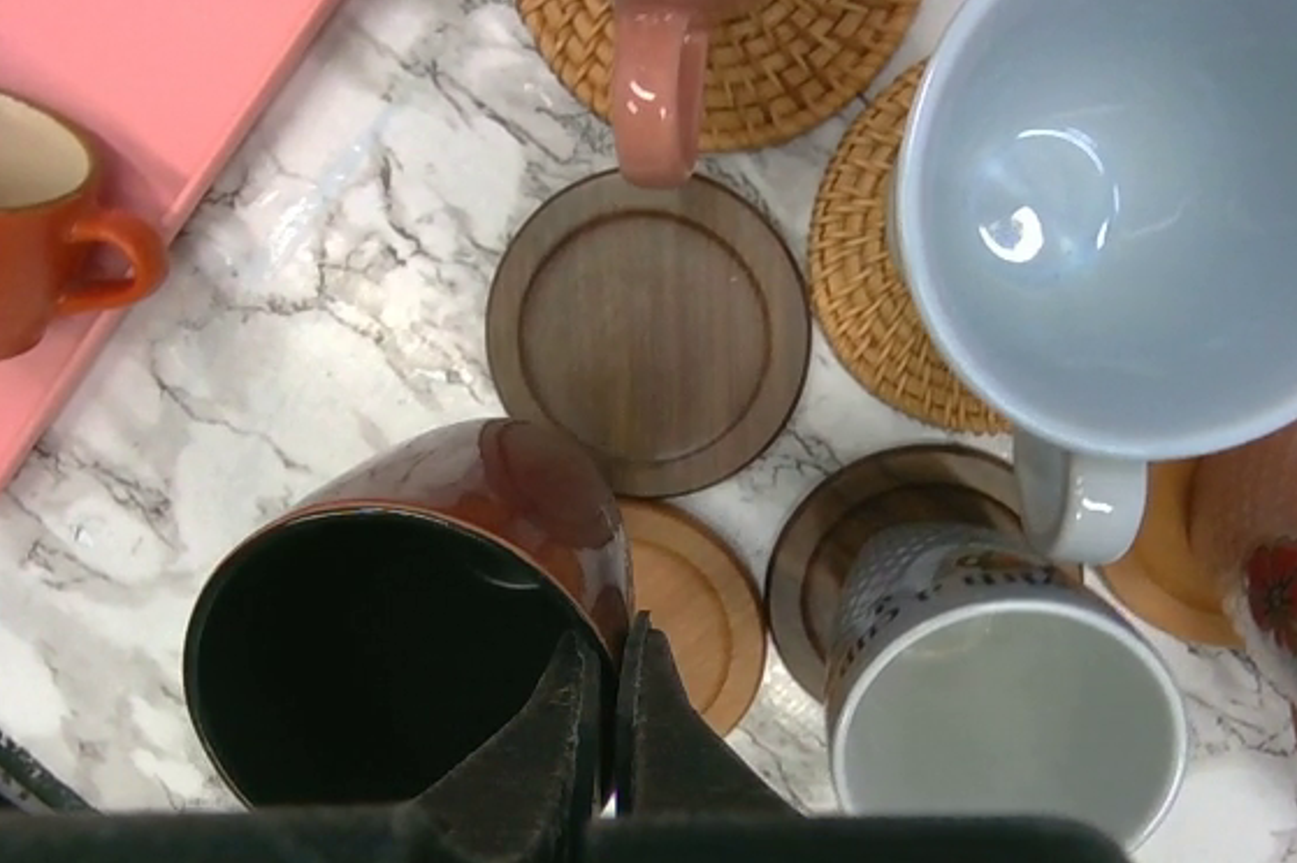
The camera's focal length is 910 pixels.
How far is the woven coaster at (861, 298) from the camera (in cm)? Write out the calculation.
True size ~ 7.8 cm
Opposite edges: (854, 126), (923, 420)
Apparent size = sqrt((923 - 854)**2 + (420 - 126)**2) = 302 px
Depth = focal length * true size / apparent size = 910 * 7.8 / 302 = 23.5 cm
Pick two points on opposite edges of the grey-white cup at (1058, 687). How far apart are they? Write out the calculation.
True size ~ 6.8 cm
Opposite edges: (828, 658), (1183, 703)
Apparent size = sqrt((1183 - 828)**2 + (703 - 658)**2) = 358 px
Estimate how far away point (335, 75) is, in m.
0.244
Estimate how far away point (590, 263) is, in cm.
24.5
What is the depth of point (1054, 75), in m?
0.178
